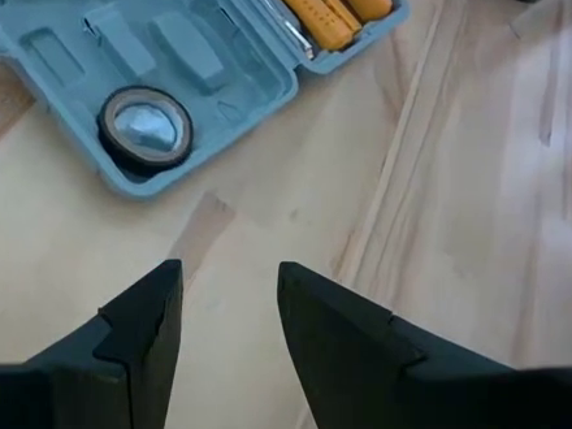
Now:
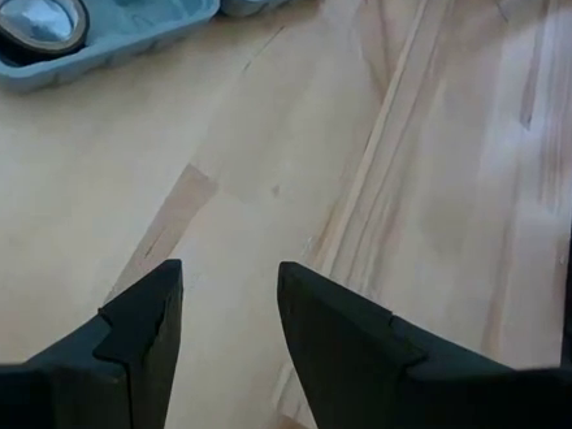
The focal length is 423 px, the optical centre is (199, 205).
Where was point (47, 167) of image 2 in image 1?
[70, 197]
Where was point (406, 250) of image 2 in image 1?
[427, 271]
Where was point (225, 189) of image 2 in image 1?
[243, 214]
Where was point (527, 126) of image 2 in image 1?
[546, 142]
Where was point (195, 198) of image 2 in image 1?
[214, 224]
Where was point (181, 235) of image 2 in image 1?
[200, 262]
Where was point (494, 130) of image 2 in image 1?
[513, 147]
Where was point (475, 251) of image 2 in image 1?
[499, 270]
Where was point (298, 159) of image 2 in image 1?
[314, 182]
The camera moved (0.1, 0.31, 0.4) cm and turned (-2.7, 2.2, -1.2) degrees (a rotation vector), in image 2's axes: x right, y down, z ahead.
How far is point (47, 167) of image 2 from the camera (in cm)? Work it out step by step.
Match in image 1: (70, 197)
Lens distortion: small
With the camera's turn undone = (70, 197) rotated by (2.7, -2.2, 1.2) degrees = (52, 174)
Parallax in y = 174 - 167 = 7 px, too small to triangulate
Depth by eye ≈ 18.5 cm
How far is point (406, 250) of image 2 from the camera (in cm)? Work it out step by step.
Match in image 1: (427, 271)
Lens distortion: small
With the camera's turn undone = (427, 271) rotated by (2.7, -2.2, 1.2) degrees = (404, 254)
Parallax in y = 254 - 250 = 4 px, too small to triangulate
Depth by eye ≈ 25.7 cm
